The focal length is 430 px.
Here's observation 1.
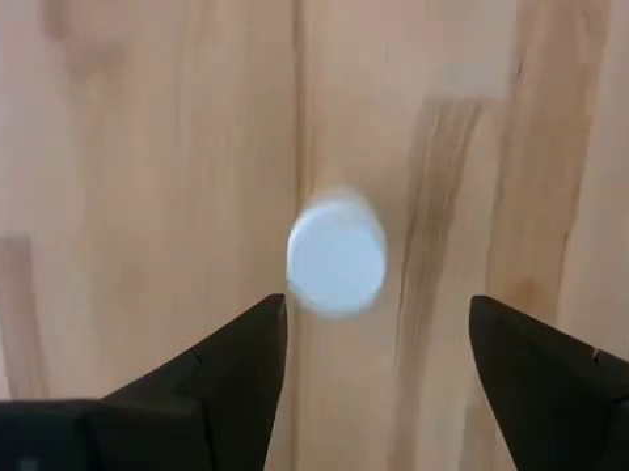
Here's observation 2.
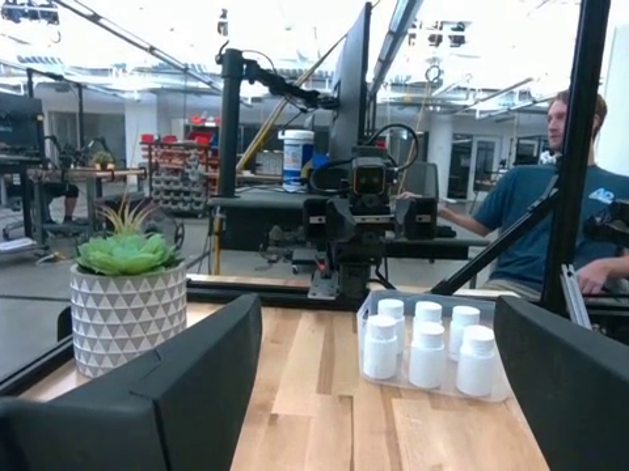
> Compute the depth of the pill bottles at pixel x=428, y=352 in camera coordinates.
20.5 in
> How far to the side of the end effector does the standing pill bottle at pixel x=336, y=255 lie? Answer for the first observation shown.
left: 0.5 in
